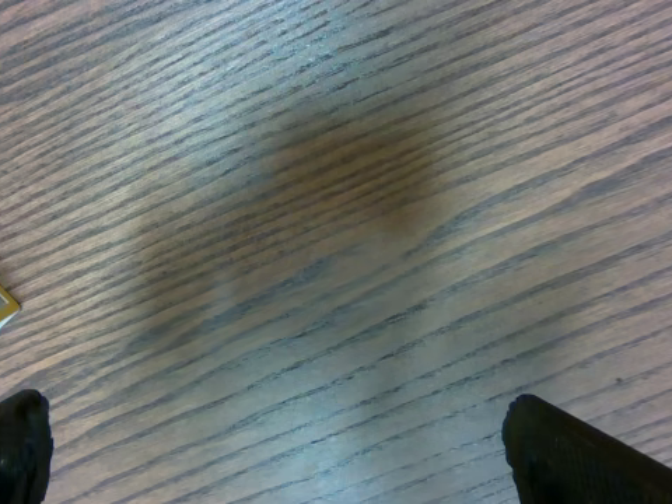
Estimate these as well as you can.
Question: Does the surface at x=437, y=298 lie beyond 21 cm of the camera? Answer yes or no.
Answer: no

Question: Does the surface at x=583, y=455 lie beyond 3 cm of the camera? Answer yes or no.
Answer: yes

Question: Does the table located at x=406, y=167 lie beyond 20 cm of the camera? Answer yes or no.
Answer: no

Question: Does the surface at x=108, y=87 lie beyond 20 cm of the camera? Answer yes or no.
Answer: no

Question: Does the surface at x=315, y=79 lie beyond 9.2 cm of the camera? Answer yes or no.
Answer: yes

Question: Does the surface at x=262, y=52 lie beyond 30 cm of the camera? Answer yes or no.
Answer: no

